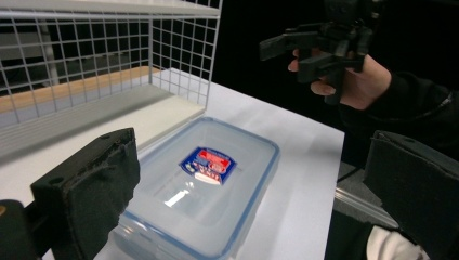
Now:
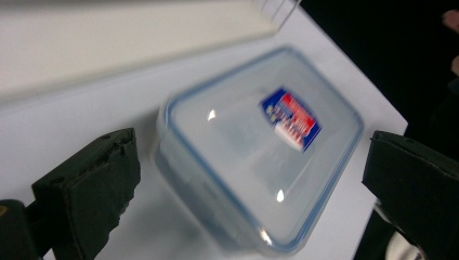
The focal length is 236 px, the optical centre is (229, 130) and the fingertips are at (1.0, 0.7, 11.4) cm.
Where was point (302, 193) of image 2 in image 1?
[225, 214]
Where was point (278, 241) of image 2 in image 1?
[211, 256]
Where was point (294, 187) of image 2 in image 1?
[218, 214]
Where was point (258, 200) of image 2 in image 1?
[184, 229]
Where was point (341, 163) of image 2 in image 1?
[260, 182]
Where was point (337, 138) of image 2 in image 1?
[254, 166]
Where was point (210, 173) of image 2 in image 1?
[144, 224]
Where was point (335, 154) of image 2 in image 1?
[253, 178]
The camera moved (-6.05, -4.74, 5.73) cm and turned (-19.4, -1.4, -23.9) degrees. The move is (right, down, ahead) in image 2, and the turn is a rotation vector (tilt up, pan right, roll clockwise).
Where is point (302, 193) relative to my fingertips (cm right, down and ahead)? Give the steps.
Match in image 1: (225, 214)
Lens distortion: small
Without the rotation = (225, 214) rotated by (19.4, 1.4, 23.9) degrees = (215, 126)
Shift in x = 215 − 302 = -87 px
Pixels from centre = 215 − 229 = -14 px
Depth = (focal length × move right − pixels from centre × move ahead) / shift = (236 × (-6.05) − (-14) × 5.73) / (-87) = (-1427.8 − (-80.22)) / (-87) = -1347.58 / (-87) = 15.5 cm
Right of the camera = (x − centre x) × depth / focal length = (302 − 229) × 15.5 / 236 = 4.8 cm
Down from the camera = (y − centre y) × depth / focal length = (193 − 130) × 15.5 / 236 = 4.1 cm
Offset = (right, down, depth) − fingertips = (4.8, 4.1, 15.5) − (1.0, 0.7, 11.4) = (3.8, 3.4, 4.1) cm
If I closed now, would that point be between the fingertips? no
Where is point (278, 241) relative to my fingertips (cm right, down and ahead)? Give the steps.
Match in image 1: (211, 256)
Lens distortion: small
Without the rotation = (211, 256) rotated by (19.4, 1.4, 23.9) degrees = (189, 153)
Shift in x = 189 − 278 = -89 px
Pixels from centre = 189 − 229 = -40 px
Depth = (focal length × move right − pixels from centre × move ahead) / shift = (236 × (-6.05) − (-40) × 5.73) / (-89) = (-1427.8 − (-229.2)) / (-89) = -1198.6 / (-89) = 13.5 cm
Right of the camera = (x − centre x) × depth / focal length = (278 − 229) × 13.5 / 236 = 2.8 cm
Down from the camera = (y − centre y) × depth / focal length = (241 − 130) × 13.5 / 236 = 6.3 cm
Offset = (right, down, depth) − fingertips = (2.8, 6.3, 13.5) − (1.0, 0.7, 11.4) = (1.8, 5.6, 2.1) cm
If I closed now, would that point be between the fingertips? no
